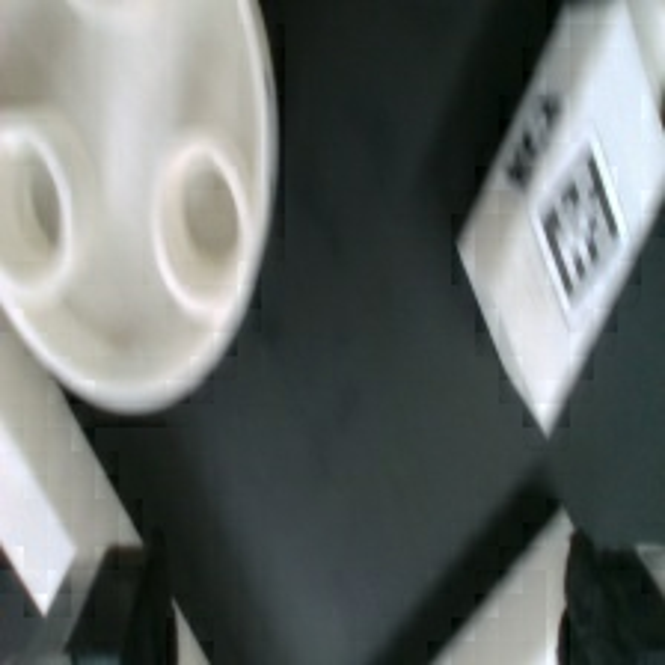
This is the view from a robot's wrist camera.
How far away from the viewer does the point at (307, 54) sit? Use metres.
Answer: Somewhere near 0.176 metres.
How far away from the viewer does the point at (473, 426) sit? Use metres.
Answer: Somewhere near 0.202 metres.
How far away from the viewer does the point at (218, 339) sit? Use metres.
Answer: Somewhere near 0.161 metres.
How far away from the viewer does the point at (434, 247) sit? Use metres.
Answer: Somewhere near 0.190 metres.
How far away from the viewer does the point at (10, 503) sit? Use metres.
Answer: Somewhere near 0.165 metres.
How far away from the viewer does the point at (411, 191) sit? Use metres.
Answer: Somewhere near 0.186 metres.
